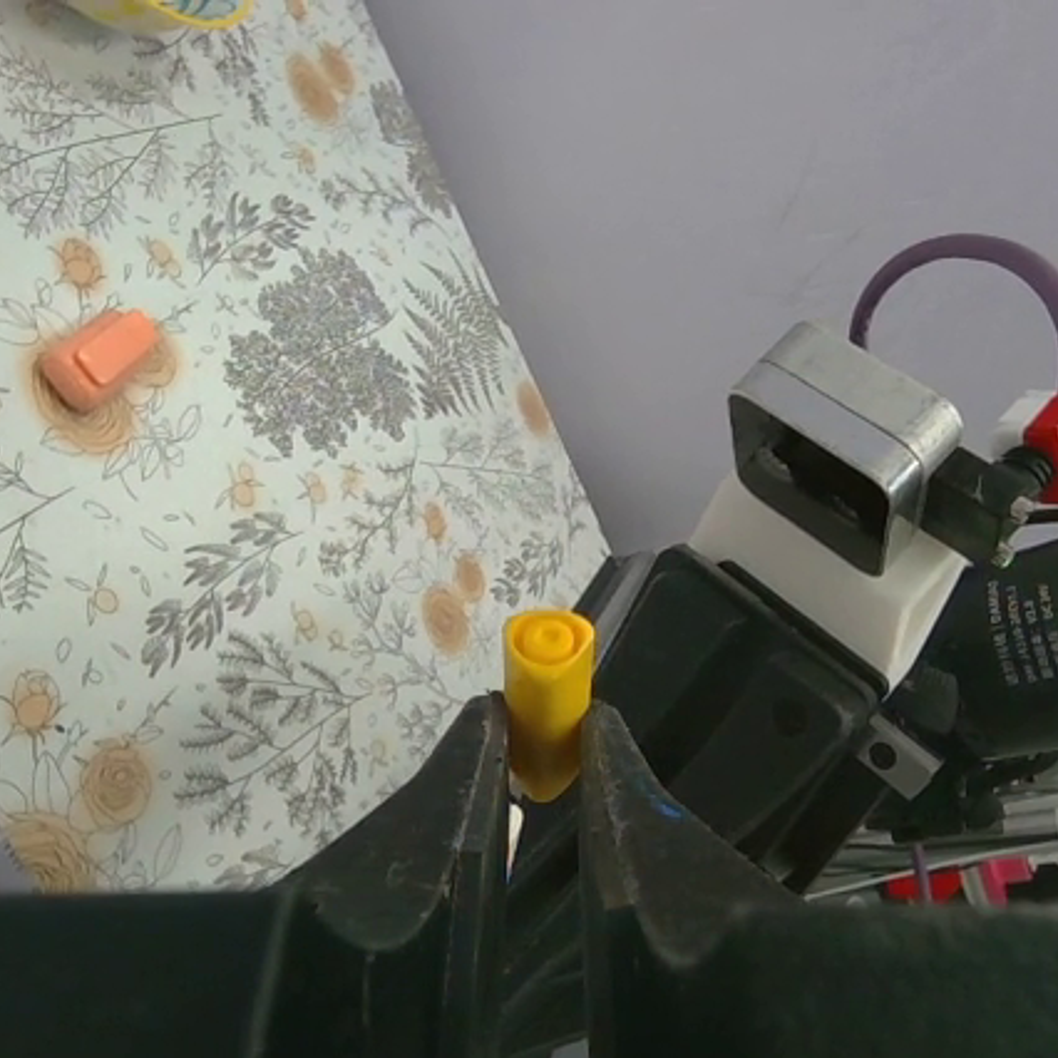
Once the picture is given a quarter turn to the left, is the orange cap at (88,366) positioned higher or lower than the yellow cap at (547,644)?
Lower.

For an arm entering from the right edge of the camera's view, which of the yellow cap at (547,644) or the orange cap at (88,366) is first in line?
The yellow cap.

Relative to the orange cap at (88,366), does the yellow cap at (547,644) belong to the foreground or the background of the shot?
The foreground.

If this photo were rotated 180 degrees, which would then sit nearer the bottom edge, the orange cap at (88,366) or the yellow cap at (547,644)?
The orange cap.

